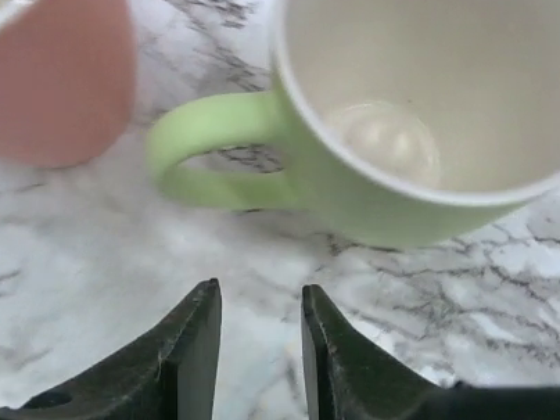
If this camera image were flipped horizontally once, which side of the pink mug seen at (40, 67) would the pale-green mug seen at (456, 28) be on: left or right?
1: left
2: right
1
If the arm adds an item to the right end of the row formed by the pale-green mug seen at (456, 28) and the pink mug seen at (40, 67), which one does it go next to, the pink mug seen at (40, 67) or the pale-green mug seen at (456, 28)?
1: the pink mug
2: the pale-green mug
2
